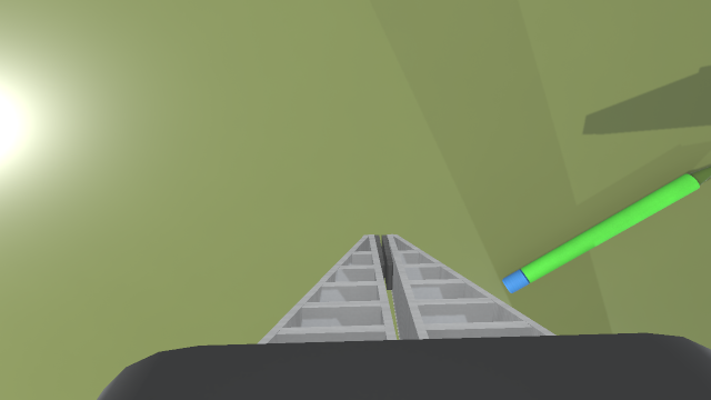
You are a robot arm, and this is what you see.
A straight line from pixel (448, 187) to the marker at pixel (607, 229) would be 10 centimetres long.
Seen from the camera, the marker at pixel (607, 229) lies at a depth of 24 centimetres.
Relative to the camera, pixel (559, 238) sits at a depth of 25 centimetres.
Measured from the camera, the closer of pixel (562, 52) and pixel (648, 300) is pixel (562, 52).
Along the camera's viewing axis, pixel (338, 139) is 22 centimetres out.
